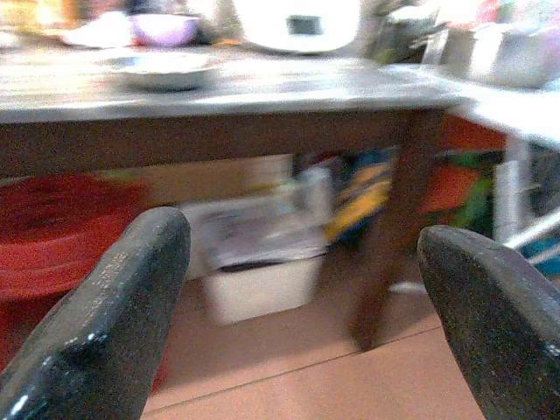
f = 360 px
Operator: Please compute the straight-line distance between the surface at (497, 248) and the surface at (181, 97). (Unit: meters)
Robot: 0.457 meters
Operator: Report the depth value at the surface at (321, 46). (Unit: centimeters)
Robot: 87.2 centimeters
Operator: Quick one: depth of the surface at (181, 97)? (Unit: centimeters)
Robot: 46.8 centimeters
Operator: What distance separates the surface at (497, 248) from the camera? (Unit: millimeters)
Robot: 79 millimeters
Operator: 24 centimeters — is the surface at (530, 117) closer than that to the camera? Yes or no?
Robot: no
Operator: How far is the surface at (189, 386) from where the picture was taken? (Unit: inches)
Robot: 34.8 inches
